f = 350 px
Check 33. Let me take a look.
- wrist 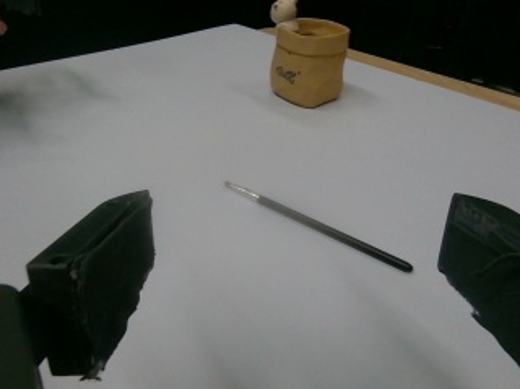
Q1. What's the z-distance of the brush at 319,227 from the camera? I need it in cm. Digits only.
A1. 24.1

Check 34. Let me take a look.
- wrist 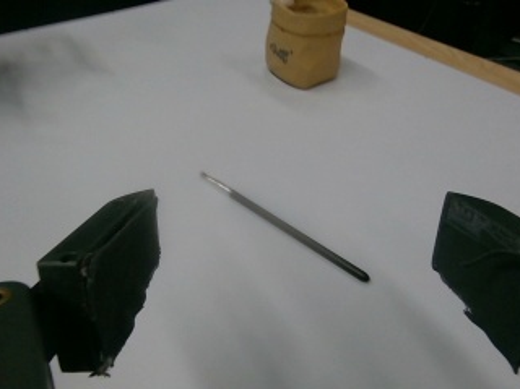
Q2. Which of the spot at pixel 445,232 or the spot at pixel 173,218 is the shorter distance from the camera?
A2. spot at pixel 445,232

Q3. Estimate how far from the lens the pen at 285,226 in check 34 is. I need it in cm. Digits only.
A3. 24.3

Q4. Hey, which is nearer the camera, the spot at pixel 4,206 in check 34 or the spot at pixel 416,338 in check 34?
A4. spot at pixel 416,338 in check 34

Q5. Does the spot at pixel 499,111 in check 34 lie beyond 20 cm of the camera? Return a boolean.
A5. true

